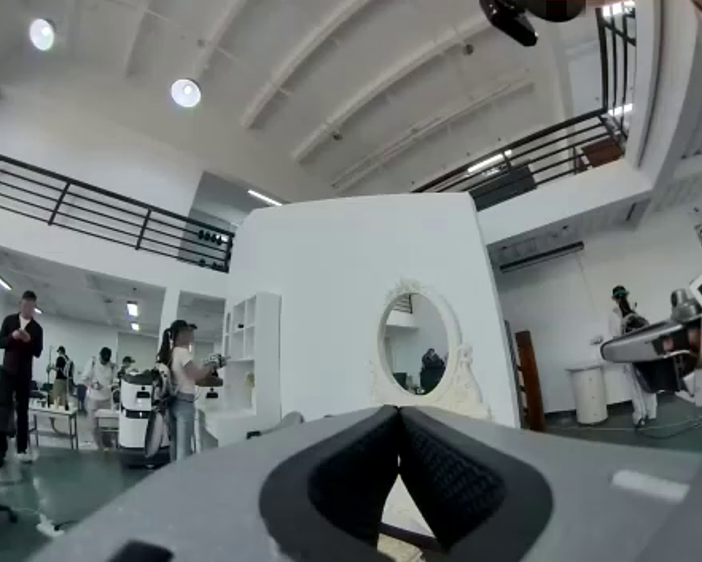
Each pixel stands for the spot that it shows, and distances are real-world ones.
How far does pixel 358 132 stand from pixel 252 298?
5122 millimetres

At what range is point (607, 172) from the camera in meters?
1.677

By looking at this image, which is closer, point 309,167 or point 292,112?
point 292,112

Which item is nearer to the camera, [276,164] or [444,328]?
[444,328]

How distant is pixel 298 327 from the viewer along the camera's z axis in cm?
211.9

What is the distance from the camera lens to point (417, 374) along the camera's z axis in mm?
1211

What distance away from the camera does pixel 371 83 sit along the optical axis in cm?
436.0

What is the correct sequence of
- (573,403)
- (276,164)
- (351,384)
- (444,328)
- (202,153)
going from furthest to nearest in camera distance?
(276,164)
(202,153)
(573,403)
(351,384)
(444,328)

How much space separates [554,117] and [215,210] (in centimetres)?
843.7

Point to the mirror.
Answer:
(417, 339)

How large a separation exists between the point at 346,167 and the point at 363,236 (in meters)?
5.703

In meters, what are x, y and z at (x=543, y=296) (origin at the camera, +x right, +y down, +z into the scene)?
(2.764, 0.218, 2.780)

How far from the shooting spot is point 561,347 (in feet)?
8.013

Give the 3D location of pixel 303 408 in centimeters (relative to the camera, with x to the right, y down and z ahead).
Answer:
(-41.7, 102.4, 184.2)

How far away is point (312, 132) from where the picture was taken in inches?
219.78

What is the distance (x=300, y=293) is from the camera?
221.8cm

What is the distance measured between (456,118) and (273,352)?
617.3cm

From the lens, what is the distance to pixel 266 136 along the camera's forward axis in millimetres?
5573
